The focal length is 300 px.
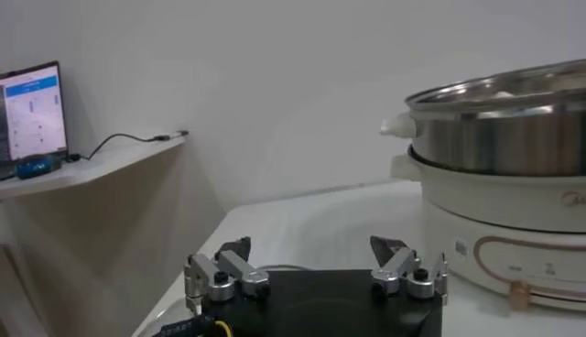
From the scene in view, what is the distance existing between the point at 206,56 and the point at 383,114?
0.44 meters

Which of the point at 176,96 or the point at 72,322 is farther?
the point at 72,322

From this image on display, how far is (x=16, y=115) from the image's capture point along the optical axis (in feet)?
2.46

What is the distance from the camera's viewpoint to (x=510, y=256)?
0.30 m

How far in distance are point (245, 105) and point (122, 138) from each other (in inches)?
13.63

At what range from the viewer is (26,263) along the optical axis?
0.96 meters

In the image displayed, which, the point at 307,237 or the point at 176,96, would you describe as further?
the point at 176,96

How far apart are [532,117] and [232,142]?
2.057ft

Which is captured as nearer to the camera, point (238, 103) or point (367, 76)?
point (367, 76)

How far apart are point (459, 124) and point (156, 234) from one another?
2.752 feet

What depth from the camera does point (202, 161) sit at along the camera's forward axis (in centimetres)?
78.7

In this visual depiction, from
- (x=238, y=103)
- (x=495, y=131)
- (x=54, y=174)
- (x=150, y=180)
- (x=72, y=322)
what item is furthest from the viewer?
(x=72, y=322)

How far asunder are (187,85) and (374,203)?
524 millimetres

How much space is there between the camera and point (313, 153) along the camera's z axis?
74.7cm

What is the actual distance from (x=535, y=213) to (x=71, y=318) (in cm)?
131.1

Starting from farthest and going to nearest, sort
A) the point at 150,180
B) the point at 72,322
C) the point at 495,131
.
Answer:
the point at 72,322 > the point at 150,180 > the point at 495,131

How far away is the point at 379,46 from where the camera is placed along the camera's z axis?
2.159ft

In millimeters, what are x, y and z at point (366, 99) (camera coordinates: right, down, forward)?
(163, -166, 694)

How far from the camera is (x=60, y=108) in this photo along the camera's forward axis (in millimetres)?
737

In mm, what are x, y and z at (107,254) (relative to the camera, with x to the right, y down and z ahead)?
(-576, 253, 912)

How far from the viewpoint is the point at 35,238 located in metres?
0.93

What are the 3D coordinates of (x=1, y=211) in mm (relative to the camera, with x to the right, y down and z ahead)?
(-900, 121, 912)

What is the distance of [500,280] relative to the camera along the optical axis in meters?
0.31
